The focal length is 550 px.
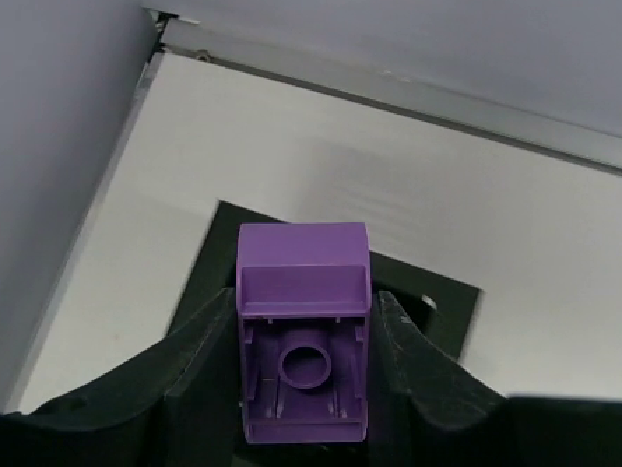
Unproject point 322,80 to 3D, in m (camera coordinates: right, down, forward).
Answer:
(0.008, -0.105, 0.376)

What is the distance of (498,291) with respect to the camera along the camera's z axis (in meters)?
0.324

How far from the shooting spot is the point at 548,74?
325mm

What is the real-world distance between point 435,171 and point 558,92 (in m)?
0.091

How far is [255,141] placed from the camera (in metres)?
0.361

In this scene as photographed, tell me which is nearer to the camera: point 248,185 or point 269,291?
point 269,291

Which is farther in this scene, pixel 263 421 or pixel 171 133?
pixel 171 133

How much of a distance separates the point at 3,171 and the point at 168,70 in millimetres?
126

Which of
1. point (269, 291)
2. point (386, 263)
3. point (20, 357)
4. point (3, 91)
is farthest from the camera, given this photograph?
point (20, 357)

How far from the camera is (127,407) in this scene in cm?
7.3

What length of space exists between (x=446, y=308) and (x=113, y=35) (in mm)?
322

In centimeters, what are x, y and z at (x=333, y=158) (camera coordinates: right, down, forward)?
(1.5, -4.8, 35.3)

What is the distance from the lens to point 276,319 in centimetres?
13.6

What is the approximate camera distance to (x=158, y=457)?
0.071 meters

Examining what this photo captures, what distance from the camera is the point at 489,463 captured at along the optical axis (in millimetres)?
44

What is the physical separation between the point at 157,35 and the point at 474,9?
23.7 centimetres

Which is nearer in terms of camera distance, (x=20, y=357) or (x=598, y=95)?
(x=598, y=95)

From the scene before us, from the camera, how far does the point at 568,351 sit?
312 millimetres

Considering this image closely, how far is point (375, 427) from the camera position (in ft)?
0.336

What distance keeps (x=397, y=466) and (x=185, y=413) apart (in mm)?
33

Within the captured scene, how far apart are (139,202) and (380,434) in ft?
0.982

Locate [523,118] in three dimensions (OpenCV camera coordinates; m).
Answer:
(0.141, -0.076, 0.359)

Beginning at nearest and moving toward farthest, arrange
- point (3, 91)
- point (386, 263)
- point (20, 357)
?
point (386, 263) < point (3, 91) < point (20, 357)
